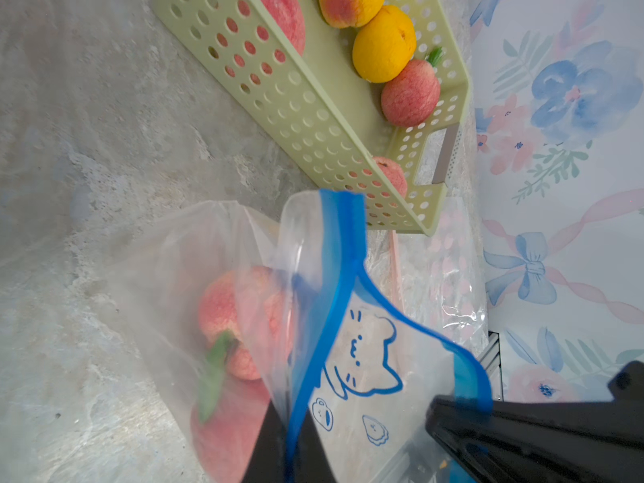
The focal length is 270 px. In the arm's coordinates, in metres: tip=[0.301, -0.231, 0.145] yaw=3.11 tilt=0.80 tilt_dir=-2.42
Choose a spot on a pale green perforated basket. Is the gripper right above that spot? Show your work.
Pale green perforated basket: at (307, 98)
Going straight down, the gripper lands at: (182, 326)
Offset right in the image ≈ 0.061 m
Offset up in the image ≈ 0.150 m
Image right, in the arm's axes = (cos(yaw), sin(yaw)) = (cos(3.11), sin(3.11)) = (-1.000, 0.032)
Image up, in the arm's axes = (-sin(yaw), cos(yaw)) = (-0.032, -1.000)
Move = offset right * image right + offset up * image up = 0.061 * (-1.000, 0.032) + 0.150 * (-0.032, -1.000) = (-0.066, -0.148) m
Goal = tip + move = (0.301, -0.231) + (-0.066, -0.148) = (0.235, -0.379) m
Distance to move = sqrt((-0.066)^2 + (-0.148)^2) = 0.162 m
Lined up (within 0.02 m)? 0.162 >= 0.02, so no
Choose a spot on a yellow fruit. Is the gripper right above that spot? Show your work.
Yellow fruit: at (384, 42)
Going straight down, the gripper lands at: (182, 326)
Offset right in the image ≈ 0.178 m
Offset up in the image ≈ 0.251 m
Image right, in the arm's axes = (cos(yaw), sin(yaw)) = (cos(3.11), sin(3.11)) = (-1.000, 0.032)
Image up, in the arm's axes = (-sin(yaw), cos(yaw)) = (-0.032, -1.000)
Move = offset right * image right + offset up * image up = 0.178 * (-1.000, 0.032) + 0.251 * (-0.032, -1.000) = (-0.186, -0.245) m
Goal = tip + move = (0.301, -0.231) + (-0.186, -0.245) = (0.115, -0.476) m
Distance to move = sqrt((-0.186)^2 + (-0.245)^2) = 0.308 m
Lined up (within 0.02 m)? 0.308 >= 0.02, so no
